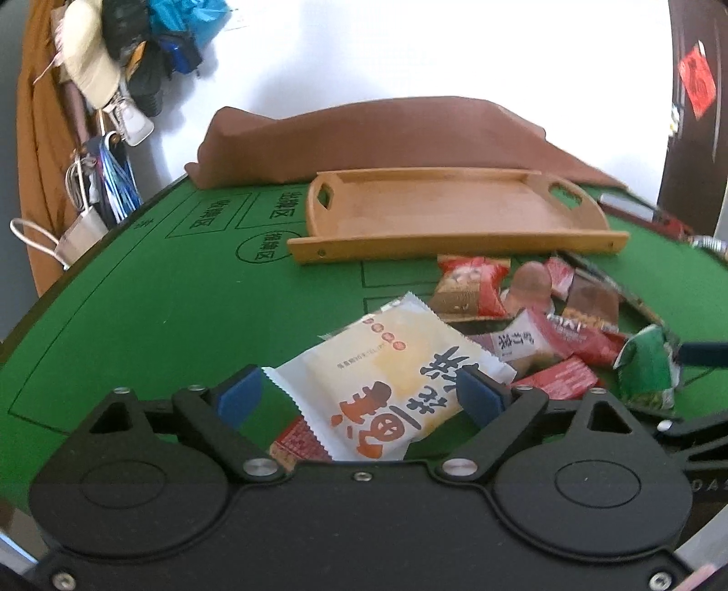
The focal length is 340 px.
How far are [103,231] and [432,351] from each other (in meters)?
0.926

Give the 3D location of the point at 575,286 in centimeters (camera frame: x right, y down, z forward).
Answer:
(18.1, -0.1, 24.8)

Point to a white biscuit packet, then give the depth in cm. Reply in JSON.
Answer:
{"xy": [387, 363], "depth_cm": 17.2}

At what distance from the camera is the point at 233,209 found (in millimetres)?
485

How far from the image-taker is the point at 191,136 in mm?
964

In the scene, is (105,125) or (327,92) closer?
(105,125)

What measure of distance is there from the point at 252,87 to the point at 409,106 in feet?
1.984

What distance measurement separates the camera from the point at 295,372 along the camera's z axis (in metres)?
0.168

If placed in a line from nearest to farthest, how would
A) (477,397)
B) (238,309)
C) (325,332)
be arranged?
(477,397) → (325,332) → (238,309)

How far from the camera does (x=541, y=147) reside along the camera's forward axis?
0.557m

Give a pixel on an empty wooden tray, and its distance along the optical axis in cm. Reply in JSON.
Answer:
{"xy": [455, 245], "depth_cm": 31.2}

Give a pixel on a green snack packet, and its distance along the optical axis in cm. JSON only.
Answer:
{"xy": [645, 372], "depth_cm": 15.2}

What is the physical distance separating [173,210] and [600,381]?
0.629 m

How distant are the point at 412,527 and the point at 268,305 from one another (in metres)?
0.248

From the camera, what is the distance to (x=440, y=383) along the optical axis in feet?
0.524

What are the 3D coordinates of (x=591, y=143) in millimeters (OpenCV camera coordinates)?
(858, -540, 974)

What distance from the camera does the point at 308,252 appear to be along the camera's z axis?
1.032 feet

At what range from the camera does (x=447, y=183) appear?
0.491m

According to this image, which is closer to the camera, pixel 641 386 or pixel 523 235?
pixel 641 386

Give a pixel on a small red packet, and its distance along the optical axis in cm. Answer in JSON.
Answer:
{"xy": [296, 441], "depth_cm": 15.9}

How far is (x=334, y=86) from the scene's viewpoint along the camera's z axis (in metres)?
0.909
